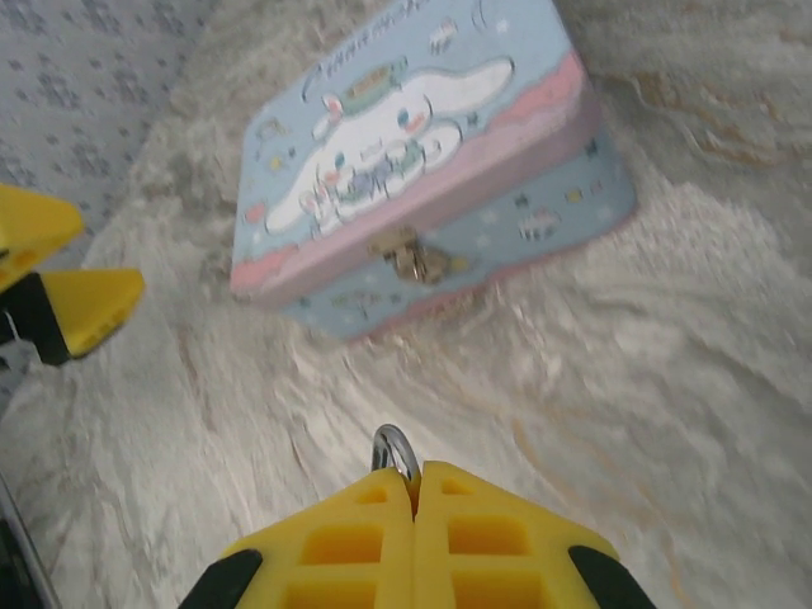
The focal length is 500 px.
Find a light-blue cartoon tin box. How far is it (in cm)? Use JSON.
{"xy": [440, 157], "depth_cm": 17.9}
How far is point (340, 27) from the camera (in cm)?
43.0
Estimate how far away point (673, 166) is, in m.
0.205
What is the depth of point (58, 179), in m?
0.638
